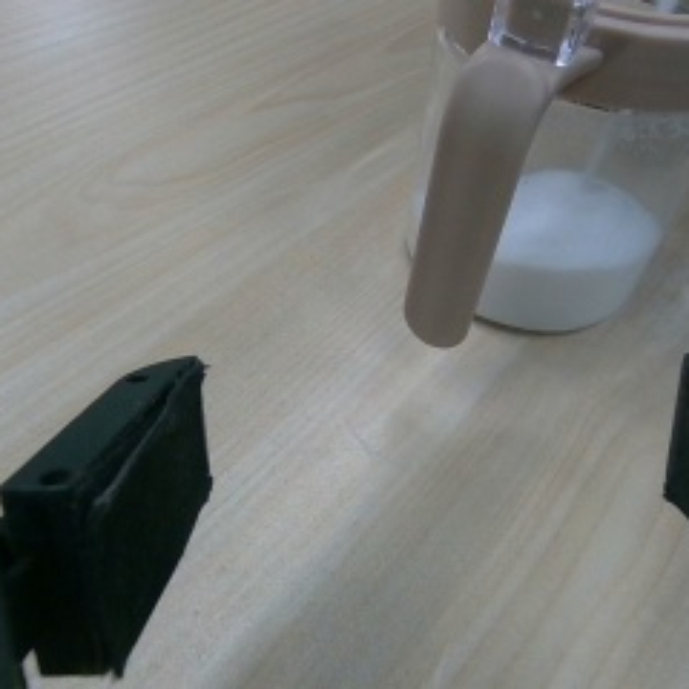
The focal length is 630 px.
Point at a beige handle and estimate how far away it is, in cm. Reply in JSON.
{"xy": [506, 87], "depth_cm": 11.3}
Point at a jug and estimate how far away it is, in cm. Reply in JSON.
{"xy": [587, 93], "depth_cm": 13.0}
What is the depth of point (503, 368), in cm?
18.4
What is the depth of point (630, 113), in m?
0.133
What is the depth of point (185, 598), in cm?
13.3
